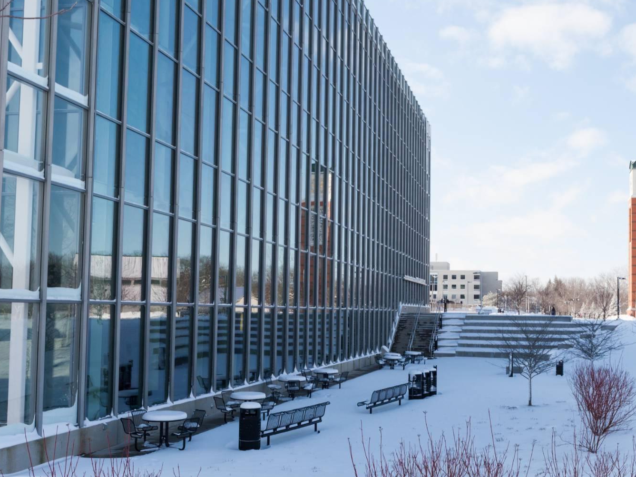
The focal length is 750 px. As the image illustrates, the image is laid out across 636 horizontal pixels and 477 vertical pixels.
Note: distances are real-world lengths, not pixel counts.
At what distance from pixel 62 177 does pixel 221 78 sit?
30.0 feet

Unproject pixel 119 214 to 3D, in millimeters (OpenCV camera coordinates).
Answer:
(-4817, -583, 18504)

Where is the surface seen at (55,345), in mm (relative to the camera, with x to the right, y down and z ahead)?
(-5465, 2226, 16032)

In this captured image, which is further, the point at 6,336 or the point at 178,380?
the point at 178,380

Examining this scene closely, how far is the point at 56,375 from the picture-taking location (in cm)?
1598

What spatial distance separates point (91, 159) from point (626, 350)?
35.9 metres

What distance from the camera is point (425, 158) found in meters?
65.6

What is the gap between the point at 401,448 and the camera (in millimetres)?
8807

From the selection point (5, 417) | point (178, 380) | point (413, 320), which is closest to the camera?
point (5, 417)

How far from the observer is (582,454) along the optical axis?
16.1m

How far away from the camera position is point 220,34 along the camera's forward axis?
24156 millimetres

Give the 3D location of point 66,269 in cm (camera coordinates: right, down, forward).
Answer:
(-542, 67, 1658)

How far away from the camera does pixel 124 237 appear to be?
743 inches

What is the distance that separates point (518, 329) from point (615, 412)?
2562 cm

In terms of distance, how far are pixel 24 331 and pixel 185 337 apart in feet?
23.8

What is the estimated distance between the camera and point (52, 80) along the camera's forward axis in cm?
1562

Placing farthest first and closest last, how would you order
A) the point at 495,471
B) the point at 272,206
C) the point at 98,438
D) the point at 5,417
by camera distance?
the point at 272,206 → the point at 98,438 → the point at 5,417 → the point at 495,471

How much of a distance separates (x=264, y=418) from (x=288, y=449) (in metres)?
3.68

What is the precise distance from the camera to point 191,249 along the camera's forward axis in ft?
73.7

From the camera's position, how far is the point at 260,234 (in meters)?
28.2

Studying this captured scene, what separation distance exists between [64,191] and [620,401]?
14283mm

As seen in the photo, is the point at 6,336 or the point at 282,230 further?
the point at 282,230

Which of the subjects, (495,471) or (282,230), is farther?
(282,230)
